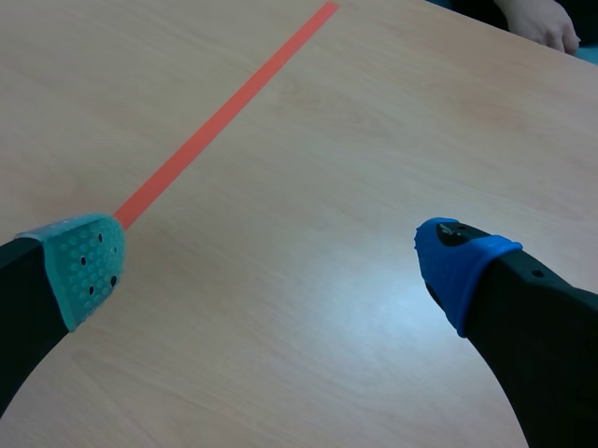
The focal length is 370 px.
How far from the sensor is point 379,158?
1.270ft

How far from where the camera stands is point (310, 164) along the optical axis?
1.226ft

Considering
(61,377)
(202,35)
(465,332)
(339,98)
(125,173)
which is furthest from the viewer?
(202,35)

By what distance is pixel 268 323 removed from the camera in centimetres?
29.2

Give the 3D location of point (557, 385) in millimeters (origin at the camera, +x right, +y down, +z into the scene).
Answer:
(46, 30, 65)

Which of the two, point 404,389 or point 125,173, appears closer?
point 404,389

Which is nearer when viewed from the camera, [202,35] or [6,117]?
[6,117]

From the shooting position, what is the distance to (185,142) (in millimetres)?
373

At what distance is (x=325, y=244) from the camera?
0.331 m

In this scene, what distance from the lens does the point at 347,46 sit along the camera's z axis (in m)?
0.476

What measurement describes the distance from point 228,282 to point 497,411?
0.233m

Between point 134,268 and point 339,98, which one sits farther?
point 339,98

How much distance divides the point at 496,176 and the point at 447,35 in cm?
24.4

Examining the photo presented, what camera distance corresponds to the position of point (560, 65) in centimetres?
50.0

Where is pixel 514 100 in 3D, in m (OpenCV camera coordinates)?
(0.263, -0.153, 0.454)

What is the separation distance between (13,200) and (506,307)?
393 millimetres

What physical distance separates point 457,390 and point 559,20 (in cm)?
62.4

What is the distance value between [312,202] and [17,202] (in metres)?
0.267

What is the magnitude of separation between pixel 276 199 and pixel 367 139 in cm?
12.7

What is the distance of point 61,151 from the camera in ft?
1.160

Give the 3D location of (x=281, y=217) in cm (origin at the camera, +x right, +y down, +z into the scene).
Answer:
(-2.1, -0.5, 34.1)

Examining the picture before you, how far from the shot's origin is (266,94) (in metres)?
0.418

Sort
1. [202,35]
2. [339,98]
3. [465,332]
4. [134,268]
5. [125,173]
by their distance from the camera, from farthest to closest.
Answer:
[202,35] → [339,98] → [125,173] → [134,268] → [465,332]
